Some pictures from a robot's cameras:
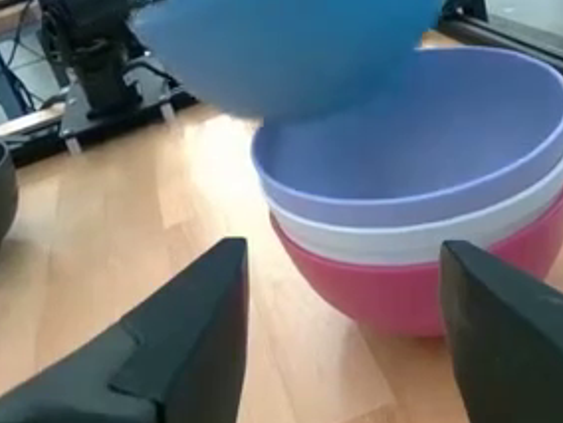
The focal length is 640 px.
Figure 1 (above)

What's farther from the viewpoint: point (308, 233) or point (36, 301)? point (36, 301)
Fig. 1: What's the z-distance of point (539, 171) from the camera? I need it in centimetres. 24.8
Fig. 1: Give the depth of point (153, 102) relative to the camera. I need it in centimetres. 69.9
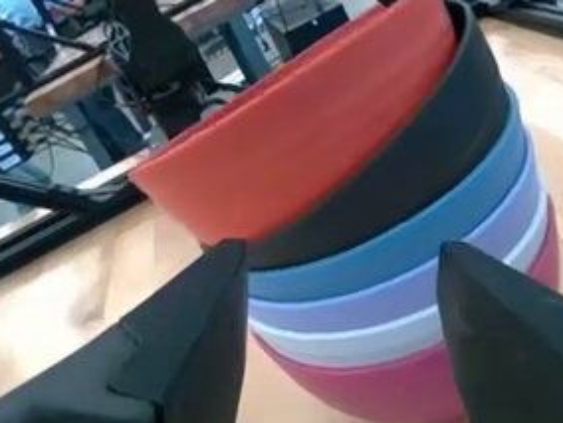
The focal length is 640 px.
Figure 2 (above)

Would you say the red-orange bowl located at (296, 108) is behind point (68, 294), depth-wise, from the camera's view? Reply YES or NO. NO
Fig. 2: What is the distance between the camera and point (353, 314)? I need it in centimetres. 22.6
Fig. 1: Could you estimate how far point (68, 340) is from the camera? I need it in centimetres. 41.6
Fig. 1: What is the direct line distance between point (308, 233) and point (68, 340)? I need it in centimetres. 22.4
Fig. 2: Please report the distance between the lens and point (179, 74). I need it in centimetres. 67.3
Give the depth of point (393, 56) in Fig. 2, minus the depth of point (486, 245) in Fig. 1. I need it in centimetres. -5.0
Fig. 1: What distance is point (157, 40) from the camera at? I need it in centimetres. 25.5
